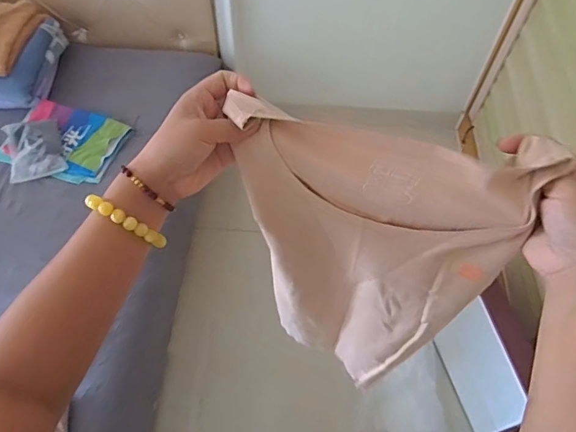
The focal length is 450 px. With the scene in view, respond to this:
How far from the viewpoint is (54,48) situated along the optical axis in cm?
157.8

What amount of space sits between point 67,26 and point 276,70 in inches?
32.28

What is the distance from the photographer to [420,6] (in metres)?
1.751

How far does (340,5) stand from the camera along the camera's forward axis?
1731mm

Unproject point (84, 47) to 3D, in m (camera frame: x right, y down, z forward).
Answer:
(-0.801, -0.658, 1.780)

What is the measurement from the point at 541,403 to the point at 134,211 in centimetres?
37.5

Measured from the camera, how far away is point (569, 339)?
35.0 centimetres

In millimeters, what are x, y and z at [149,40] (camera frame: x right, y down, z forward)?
(-529, -663, 1731)

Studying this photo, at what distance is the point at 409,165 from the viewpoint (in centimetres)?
39.8

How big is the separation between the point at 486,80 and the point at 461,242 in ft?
5.251

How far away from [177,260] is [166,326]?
202 millimetres

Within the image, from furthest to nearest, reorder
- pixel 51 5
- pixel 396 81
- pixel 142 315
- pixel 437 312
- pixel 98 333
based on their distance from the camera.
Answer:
pixel 396 81 > pixel 51 5 > pixel 142 315 > pixel 437 312 > pixel 98 333

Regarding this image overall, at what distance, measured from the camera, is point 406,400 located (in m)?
1.426

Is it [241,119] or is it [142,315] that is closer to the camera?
[241,119]

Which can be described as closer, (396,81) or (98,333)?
(98,333)

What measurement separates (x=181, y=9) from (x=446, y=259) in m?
1.514

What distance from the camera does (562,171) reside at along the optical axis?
0.368 metres

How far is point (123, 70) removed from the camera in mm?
1748

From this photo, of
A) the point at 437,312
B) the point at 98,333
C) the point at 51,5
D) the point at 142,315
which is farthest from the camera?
the point at 51,5

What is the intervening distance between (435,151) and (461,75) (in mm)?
1652

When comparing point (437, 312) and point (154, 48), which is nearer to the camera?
point (437, 312)

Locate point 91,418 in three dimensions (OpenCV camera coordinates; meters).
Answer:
(-0.457, 0.472, 1.010)

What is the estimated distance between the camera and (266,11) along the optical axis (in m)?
1.682
